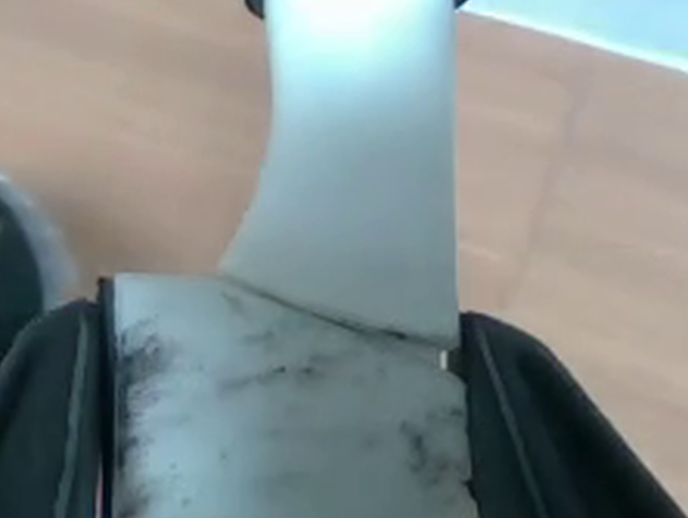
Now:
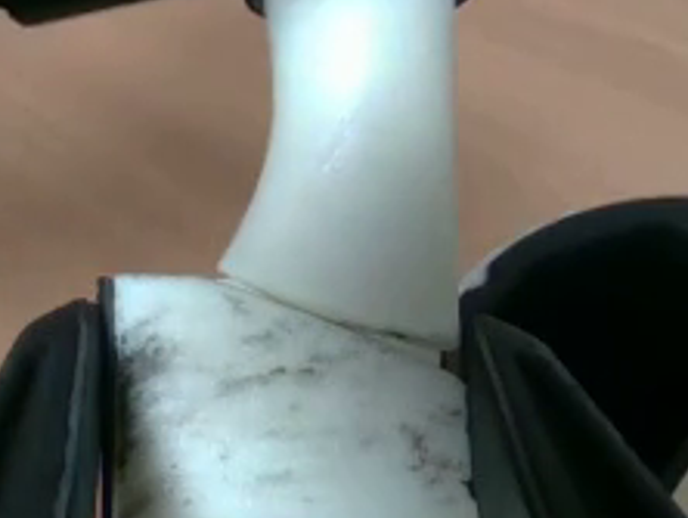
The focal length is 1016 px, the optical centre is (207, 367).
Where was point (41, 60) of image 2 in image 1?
out of view
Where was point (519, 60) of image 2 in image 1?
out of view
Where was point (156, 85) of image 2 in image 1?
out of view
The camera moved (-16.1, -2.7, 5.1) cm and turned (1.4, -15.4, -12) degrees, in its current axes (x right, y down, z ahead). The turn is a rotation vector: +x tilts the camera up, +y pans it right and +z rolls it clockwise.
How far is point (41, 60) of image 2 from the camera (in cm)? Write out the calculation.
Same point in image 1: out of view, so can't triangulate
Estimated depth: about 63.8 cm
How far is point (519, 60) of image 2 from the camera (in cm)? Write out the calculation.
Same point in image 1: out of view, so can't triangulate
Estimated depth: about 60.3 cm
